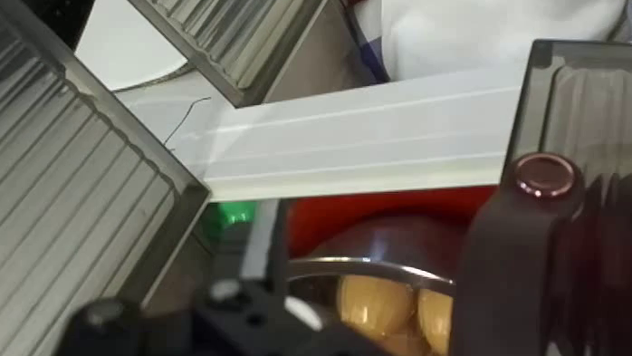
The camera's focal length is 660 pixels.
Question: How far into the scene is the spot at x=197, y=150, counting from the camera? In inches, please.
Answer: Around 15.9in

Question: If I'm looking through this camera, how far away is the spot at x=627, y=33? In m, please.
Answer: Around 0.459m

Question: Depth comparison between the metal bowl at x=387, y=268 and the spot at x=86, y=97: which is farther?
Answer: The spot at x=86, y=97

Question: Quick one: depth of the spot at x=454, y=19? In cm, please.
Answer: Around 49.7cm

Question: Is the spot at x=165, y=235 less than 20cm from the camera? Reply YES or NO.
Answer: NO

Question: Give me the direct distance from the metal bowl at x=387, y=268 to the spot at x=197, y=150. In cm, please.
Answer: Around 16.4cm

